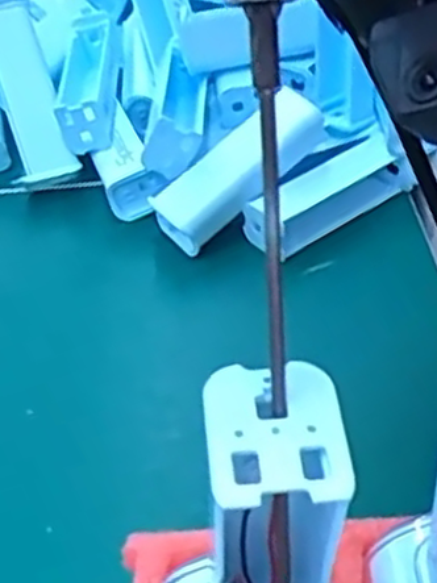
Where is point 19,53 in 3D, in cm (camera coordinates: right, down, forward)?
(-12.2, -14.4, 54.5)

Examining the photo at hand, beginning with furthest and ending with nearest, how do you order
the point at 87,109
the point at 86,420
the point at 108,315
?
the point at 87,109
the point at 108,315
the point at 86,420

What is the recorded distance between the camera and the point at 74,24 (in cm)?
57.0

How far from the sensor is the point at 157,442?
1.230ft

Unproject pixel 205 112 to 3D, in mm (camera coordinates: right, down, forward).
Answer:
(-8, -103, 518)

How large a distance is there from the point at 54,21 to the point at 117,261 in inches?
7.59

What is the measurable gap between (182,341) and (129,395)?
0.044 metres

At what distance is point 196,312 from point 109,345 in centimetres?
5.1

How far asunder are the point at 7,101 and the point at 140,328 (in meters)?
0.207

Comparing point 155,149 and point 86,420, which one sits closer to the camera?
point 86,420

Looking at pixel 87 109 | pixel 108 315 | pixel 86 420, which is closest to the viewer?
pixel 86 420

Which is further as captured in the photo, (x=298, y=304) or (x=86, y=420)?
(x=298, y=304)

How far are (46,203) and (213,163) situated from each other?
130 millimetres

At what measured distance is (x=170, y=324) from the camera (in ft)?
1.444

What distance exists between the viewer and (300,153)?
1.574 ft

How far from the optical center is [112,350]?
424mm

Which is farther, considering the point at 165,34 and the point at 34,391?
the point at 165,34

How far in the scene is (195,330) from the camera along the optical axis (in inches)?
17.19

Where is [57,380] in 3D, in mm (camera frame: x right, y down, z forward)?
(-77, 43, 409)

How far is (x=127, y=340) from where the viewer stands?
1.407ft

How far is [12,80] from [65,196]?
7.9 centimetres

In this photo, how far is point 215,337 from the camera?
1.408 ft

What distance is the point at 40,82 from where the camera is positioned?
0.563 metres
